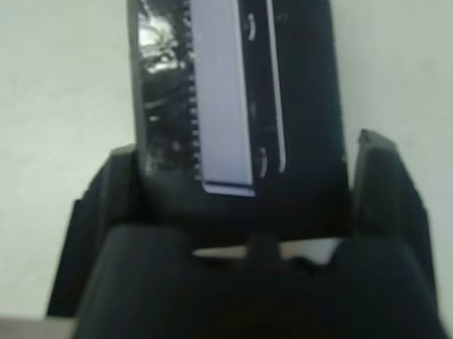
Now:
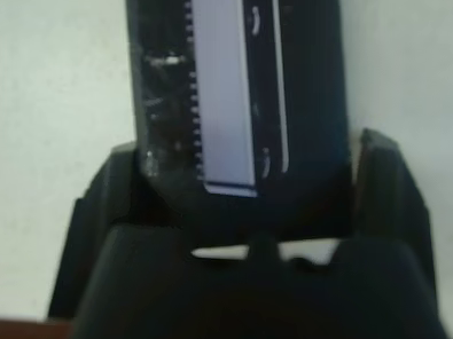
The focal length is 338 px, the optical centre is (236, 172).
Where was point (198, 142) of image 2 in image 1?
moved
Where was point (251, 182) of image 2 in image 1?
moved
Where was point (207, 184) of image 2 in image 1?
moved
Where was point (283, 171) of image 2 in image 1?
moved
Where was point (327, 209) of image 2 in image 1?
moved
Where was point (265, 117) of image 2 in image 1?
moved
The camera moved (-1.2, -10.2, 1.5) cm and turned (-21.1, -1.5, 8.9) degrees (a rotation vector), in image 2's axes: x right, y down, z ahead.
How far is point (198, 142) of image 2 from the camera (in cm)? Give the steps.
Match in image 1: it moved, so can't triangulate
Depth ≈ 9.8 cm
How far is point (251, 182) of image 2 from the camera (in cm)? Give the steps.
Match in image 1: it moved, so can't triangulate
Depth ≈ 9.8 cm
